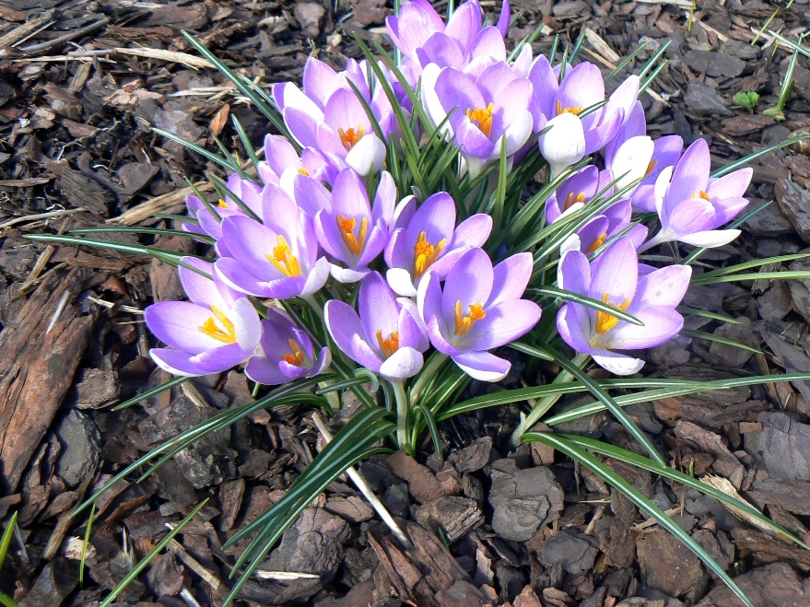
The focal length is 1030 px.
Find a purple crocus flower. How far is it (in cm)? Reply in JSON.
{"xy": [624, 297], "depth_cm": 35.4}
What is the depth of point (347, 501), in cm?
38.4
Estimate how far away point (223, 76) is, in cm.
55.0
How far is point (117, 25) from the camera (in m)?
0.567
